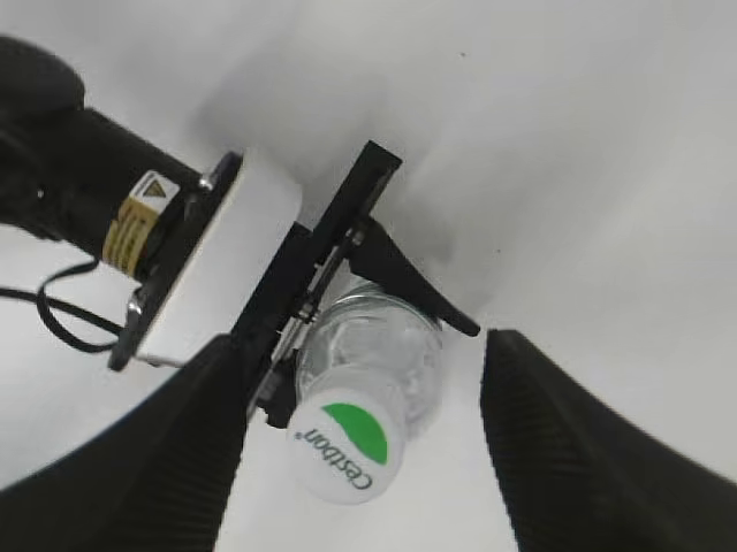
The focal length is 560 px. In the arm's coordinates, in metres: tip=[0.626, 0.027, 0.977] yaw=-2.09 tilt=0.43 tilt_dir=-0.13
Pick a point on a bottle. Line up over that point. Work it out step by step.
Bottle: at (370, 355)
Where the gripper would land: (402, 315)
Offset right in the picture ≈ -0.010 m
Offset up in the picture ≈ -0.013 m
Picture right, in the arm's axes = (cos(yaw), sin(yaw)) = (cos(-2.09), sin(-2.09)) = (-0.496, -0.868)
Picture up, in the arm's axes = (-sin(yaw), cos(yaw)) = (0.868, -0.496)
Move = offset right × picture right + offset up × picture up = -0.010 × (-0.496, -0.868) + (-0.013) × (0.868, -0.496) = (-0.006, 0.015) m
Target = tip + move = (0.626, 0.027) + (-0.006, 0.015) = (0.620, 0.042) m
Length of the move = √((-0.006)² + 0.015²) = 0.016 m
Lined up before moving (within 0.02 m)? 0.016 < 0.02, so yes
